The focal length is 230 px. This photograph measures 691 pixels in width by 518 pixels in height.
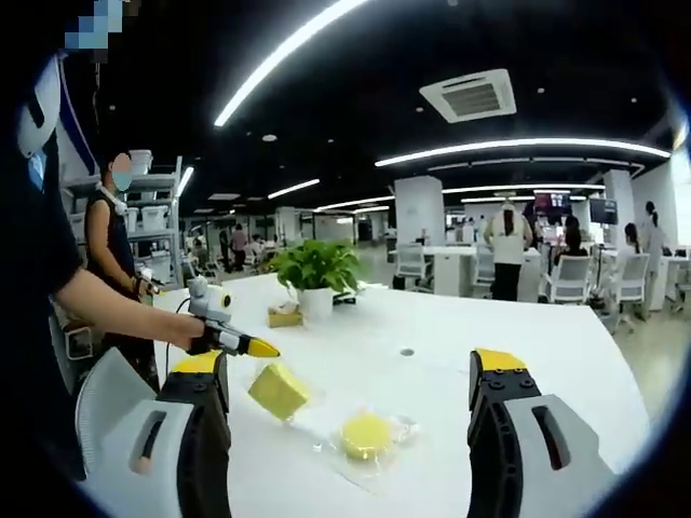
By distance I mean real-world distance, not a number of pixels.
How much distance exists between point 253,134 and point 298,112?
88.0 cm

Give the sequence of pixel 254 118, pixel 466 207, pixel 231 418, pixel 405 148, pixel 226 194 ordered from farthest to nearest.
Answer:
pixel 466 207
pixel 226 194
pixel 405 148
pixel 254 118
pixel 231 418

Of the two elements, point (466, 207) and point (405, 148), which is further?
point (466, 207)

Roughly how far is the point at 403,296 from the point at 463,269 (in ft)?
7.53

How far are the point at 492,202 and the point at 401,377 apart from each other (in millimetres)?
6374

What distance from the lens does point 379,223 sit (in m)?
5.72

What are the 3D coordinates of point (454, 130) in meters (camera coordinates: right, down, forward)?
(1.659, -1.960, 2.897)

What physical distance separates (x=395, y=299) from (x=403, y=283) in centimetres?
268.8

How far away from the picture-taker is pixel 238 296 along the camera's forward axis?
1268 millimetres

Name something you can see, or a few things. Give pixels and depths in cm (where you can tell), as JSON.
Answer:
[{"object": "white counter", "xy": [540, 345]}, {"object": "yellow silicone cube", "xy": [279, 390], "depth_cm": 28.1}, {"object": "round yellow silicone block", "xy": [366, 435], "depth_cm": 26.5}]

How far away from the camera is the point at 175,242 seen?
178.2 cm

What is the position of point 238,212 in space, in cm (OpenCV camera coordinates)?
(-284.0, -112.8, 537.6)

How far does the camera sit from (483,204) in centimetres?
535.7

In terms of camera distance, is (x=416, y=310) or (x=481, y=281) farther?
(x=481, y=281)

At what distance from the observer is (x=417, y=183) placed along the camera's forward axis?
18.160ft

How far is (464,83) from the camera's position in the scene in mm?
1467

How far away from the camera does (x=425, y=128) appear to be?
2967 millimetres

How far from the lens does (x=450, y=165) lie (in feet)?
15.39
